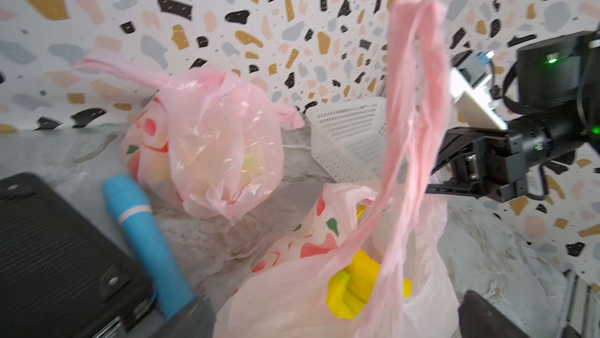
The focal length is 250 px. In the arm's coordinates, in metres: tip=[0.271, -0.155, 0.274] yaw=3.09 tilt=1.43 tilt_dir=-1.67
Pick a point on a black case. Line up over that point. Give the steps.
Black case: pixel (63, 282)
Spot straight below the gripper: below the image
Gap right in the image ≈ -0.195 m
Gap up in the image ≈ 0.080 m
Image right, in the arm's axes = (cos(yaw), sin(yaw)) = (cos(3.09), sin(3.09)) = (-0.999, 0.052)
Image up, in the arm's axes = (-sin(yaw), cos(yaw)) = (-0.052, -0.999)
Move = gap right * image right + gap up * image up = -0.195 * (-0.999, 0.052) + 0.080 * (-0.052, -0.999) = (0.191, -0.090) m
Target = tip + move = (0.271, -0.155) + (0.191, -0.090) = (0.462, -0.245) m
Distance to move = sqrt(0.191^2 + (-0.090)^2) = 0.211 m
Lined up before moving (within 0.02 m)? 0.211 >= 0.02, so no
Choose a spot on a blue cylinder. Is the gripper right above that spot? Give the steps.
Blue cylinder: pixel (125, 196)
Spot straight below the gripper: below the image
Gap right in the image ≈ -0.215 m
Gap up in the image ≈ 0.195 m
Image right, in the arm's axes = (cos(yaw), sin(yaw)) = (cos(3.09), sin(3.09)) = (-0.999, 0.052)
Image up, in the arm's axes = (-sin(yaw), cos(yaw)) = (-0.052, -0.999)
Move = gap right * image right + gap up * image up = -0.215 * (-0.999, 0.052) + 0.195 * (-0.052, -0.999) = (0.205, -0.206) m
Target = tip + move = (0.271, -0.155) + (0.205, -0.206) = (0.476, -0.361) m
Distance to move = sqrt(0.205^2 + (-0.206)^2) = 0.291 m
Lined up (within 0.02 m)? 0.291 >= 0.02, so no
